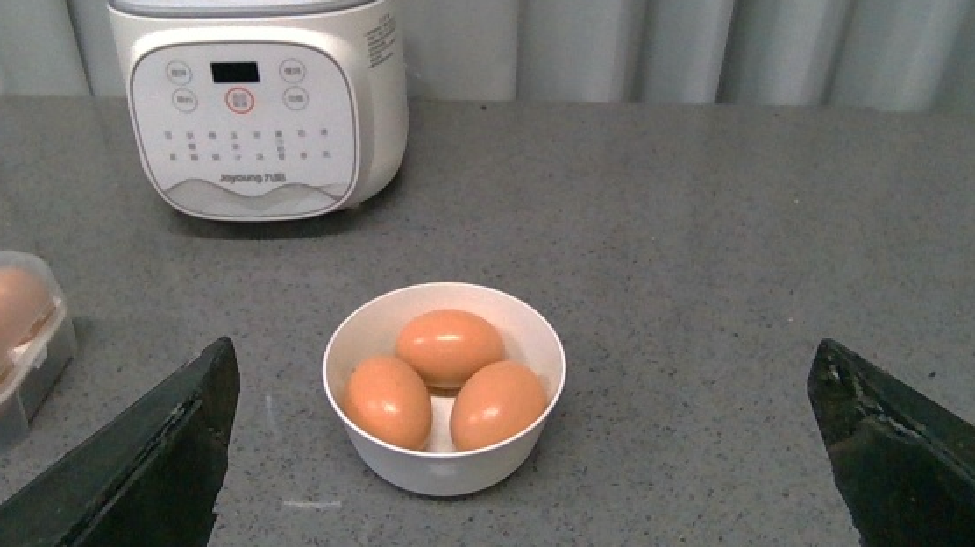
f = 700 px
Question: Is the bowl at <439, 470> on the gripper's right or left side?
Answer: left

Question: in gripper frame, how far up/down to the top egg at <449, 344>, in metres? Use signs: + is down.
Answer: 0.178

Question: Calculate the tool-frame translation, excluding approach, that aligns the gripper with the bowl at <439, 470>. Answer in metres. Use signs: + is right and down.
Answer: -0.015, 0.186

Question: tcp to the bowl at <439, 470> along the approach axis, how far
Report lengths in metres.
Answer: 0.129

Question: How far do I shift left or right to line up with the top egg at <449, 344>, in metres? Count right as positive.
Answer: -0.011

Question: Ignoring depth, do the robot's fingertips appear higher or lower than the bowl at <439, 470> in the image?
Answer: higher

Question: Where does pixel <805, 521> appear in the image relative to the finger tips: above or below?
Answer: below

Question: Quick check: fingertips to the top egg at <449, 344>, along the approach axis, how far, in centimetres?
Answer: 20.2

